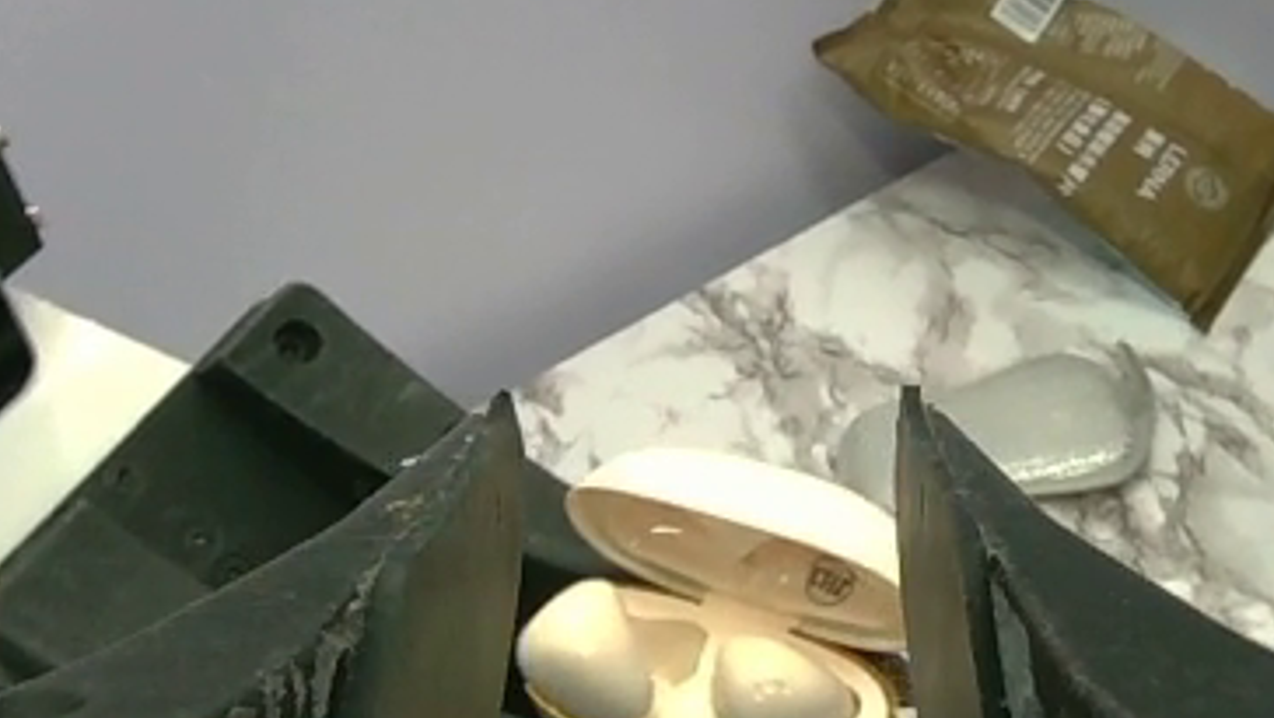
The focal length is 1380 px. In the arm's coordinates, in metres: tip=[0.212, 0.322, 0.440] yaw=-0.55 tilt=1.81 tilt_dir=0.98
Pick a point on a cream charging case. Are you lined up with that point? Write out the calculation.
Cream charging case: pixel (719, 677)
Going straight down, the gripper lands at: (766, 683)
Error right in the picture: about -0.007 m
Error up in the picture: about 0.003 m
Picture right, in the arm's axes = (cos(yaw), sin(yaw)) = (cos(-0.55), sin(-0.55)) = (0.853, -0.523)
Picture up, in the arm's axes = (-sin(yaw), cos(yaw)) = (0.523, 0.853)
Move = error right * picture right + error up * picture up = -0.007 * (0.853, -0.523) + 0.003 * (0.523, 0.853) = (-0.004, 0.006) m
Target = tip + move = (0.212, 0.322) + (-0.004, 0.006) = (0.208, 0.328) m
Distance to move = sqrt((-0.004)^2 + 0.006^2) = 0.007 m
Lined up (within 0.02 m)? 0.007 < 0.02, so yes
